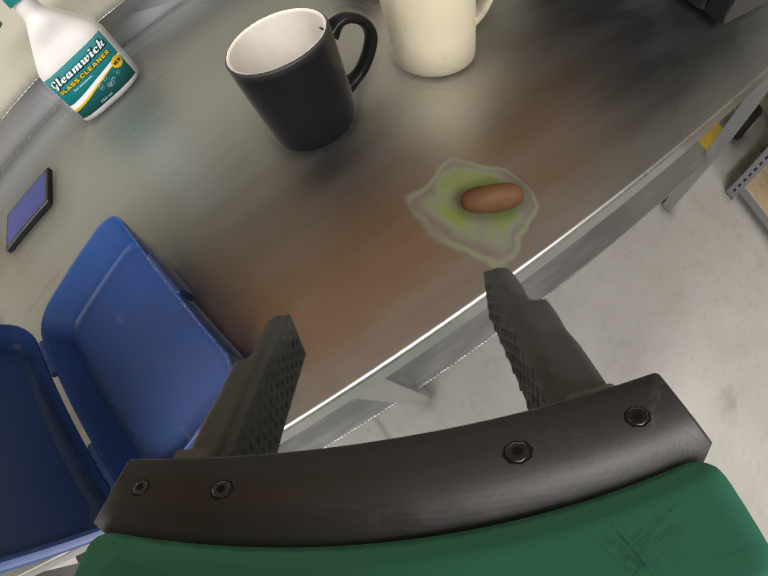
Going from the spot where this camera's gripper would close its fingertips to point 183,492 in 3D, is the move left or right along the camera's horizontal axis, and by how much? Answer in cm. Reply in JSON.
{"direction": "left", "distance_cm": 3.9}

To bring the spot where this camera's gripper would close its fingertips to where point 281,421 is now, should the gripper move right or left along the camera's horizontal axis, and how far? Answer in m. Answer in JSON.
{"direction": "left", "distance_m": 0.035}

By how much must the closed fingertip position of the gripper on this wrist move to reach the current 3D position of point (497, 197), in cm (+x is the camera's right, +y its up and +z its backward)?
(7.2, 7.0, -9.8)

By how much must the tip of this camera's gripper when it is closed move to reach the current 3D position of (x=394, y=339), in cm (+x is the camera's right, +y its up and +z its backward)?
(0.4, -2.3, -10.3)

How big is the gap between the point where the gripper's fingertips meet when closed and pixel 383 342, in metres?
0.11

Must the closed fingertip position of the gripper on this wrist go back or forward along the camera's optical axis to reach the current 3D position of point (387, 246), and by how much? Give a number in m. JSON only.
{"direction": "forward", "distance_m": 0.123}

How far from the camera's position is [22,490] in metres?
0.17

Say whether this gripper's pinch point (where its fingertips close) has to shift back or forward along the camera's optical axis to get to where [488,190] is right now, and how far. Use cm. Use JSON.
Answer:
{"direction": "forward", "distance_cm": 9.9}

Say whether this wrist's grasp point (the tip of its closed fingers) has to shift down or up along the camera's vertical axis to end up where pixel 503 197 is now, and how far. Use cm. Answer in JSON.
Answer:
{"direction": "up", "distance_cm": 7.0}

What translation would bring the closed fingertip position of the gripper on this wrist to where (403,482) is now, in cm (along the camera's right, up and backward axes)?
(0.1, -1.9, 9.7)

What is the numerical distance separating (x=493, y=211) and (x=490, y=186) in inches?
0.68

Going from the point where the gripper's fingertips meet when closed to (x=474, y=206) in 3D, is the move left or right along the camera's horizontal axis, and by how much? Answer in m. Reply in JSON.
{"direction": "right", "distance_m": 0.058}

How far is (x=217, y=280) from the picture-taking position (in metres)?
0.29

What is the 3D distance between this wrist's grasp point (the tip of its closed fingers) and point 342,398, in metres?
0.13

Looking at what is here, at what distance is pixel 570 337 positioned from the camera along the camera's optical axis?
0.10 meters

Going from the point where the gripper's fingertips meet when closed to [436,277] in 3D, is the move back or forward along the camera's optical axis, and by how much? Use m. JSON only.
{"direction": "forward", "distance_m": 0.110}

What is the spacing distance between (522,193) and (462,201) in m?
0.04

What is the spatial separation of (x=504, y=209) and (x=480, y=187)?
0.02 metres

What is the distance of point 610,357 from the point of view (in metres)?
1.03

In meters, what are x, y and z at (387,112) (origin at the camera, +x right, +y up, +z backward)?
(0.003, 0.147, -0.312)
